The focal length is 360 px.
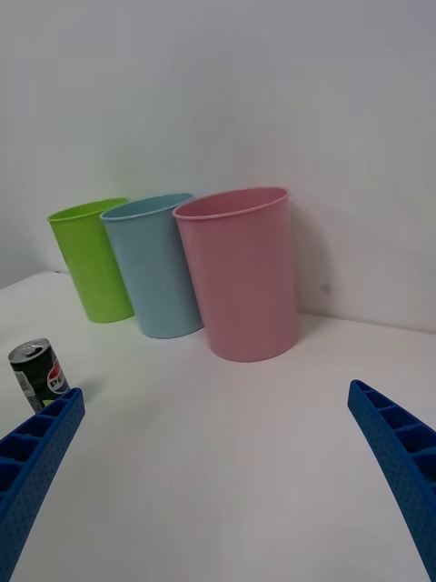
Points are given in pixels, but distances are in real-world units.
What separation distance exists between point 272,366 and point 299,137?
0.324 m

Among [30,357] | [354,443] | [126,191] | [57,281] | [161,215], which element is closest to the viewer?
[354,443]

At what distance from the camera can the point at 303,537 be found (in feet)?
0.959

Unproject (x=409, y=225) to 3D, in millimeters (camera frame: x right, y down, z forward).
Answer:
(256, -89, 466)

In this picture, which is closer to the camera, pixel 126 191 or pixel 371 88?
pixel 371 88

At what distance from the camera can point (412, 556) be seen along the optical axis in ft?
0.873

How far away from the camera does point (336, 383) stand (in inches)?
17.70

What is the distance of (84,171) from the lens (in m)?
0.811

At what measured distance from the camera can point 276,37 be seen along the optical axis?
18.09 inches

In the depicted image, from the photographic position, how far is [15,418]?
1.655 feet

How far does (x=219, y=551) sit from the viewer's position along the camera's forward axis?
29.5 centimetres

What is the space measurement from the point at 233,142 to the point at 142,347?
1.216 ft

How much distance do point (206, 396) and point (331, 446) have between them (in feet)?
0.558

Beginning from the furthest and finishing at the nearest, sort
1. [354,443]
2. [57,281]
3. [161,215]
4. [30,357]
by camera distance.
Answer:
1. [57,281]
2. [161,215]
3. [30,357]
4. [354,443]

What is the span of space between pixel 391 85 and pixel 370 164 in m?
0.089

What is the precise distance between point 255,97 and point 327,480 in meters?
0.492

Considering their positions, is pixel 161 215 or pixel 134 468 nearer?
pixel 134 468

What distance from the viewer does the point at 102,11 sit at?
0.595 metres

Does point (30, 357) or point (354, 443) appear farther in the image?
point (30, 357)

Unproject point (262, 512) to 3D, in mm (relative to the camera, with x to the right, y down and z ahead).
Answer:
(43, 197, 318)

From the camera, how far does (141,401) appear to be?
488 mm

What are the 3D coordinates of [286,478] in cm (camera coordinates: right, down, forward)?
(7.0, 17.9, 34.4)

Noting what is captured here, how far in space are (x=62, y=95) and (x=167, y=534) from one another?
2.658ft
